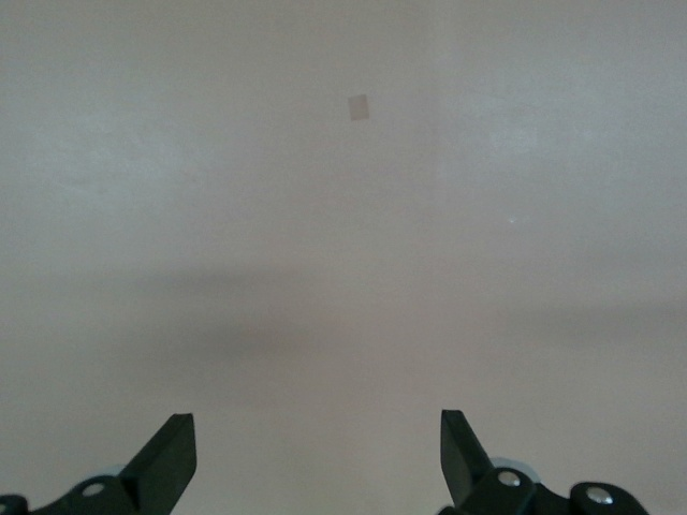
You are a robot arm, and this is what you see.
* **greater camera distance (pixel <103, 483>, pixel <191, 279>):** Pixel <191, 279>.
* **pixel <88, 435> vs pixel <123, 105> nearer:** Pixel <123, 105>.
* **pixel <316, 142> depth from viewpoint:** 52.9 centimeters.
